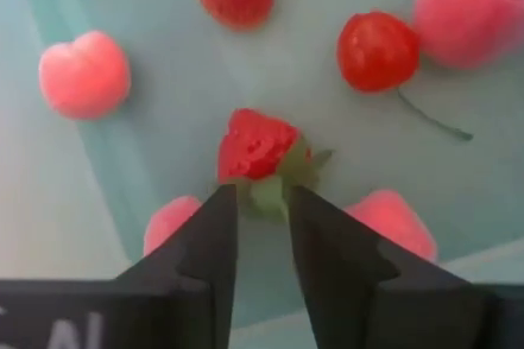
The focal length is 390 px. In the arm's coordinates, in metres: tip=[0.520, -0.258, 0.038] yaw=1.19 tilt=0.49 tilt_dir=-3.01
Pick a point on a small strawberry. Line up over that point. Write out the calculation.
Small strawberry: at (253, 147)
Where the gripper would land: (265, 212)
Error right in the picture ≈ -0.004 m
Error up in the picture ≈ 0.020 m
Picture right, in the arm's axes = (cos(yaw), sin(yaw)) = (cos(1.19), sin(1.19)) = (0.372, 0.928)
Picture up, in the arm's axes = (-sin(yaw), cos(yaw)) = (-0.928, 0.372)
Move = error right × picture right + error up × picture up = -0.004 × (0.372, 0.928) + 0.020 × (-0.928, 0.372) = (-0.020, 0.004) m
New position = tip + move = (0.520, -0.258) + (-0.020, 0.004) = (0.500, -0.254) m
Distance to move = √((-0.020)² + 0.004²) = 0.02040 m
Lined up already (within 0.02 m)? 0.02040 ≥ 0.02, so no
